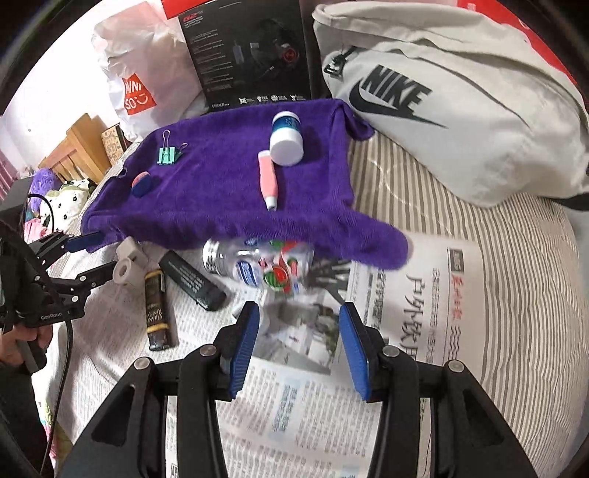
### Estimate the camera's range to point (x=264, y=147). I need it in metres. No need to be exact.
0.26 m

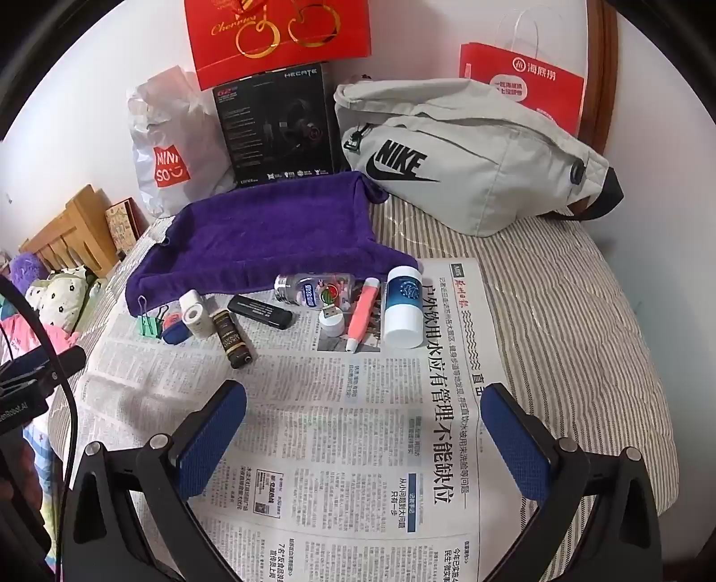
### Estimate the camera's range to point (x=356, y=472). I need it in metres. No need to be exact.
0.18 m

